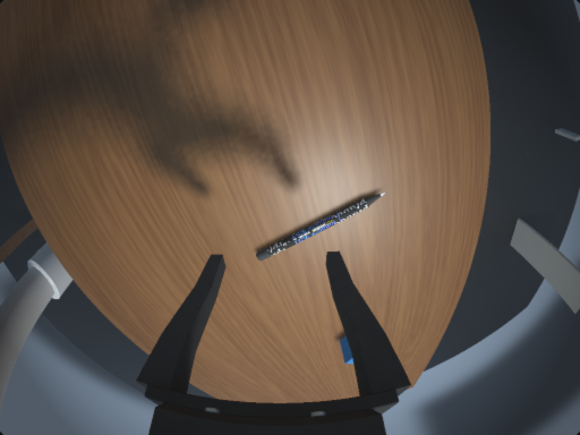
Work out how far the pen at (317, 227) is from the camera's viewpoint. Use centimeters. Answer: I'd say 19.6 centimeters.
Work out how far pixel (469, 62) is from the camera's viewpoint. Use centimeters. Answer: I'd say 13.0 centimeters.
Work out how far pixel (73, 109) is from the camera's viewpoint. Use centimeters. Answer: I'd say 12.5 centimeters.
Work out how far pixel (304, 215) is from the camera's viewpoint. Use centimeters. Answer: I'd say 19.9 centimeters.
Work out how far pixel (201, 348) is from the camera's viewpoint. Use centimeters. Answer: I'd say 30.7 centimeters.
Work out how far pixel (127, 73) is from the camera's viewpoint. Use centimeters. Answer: I'd say 12.3 centimeters.
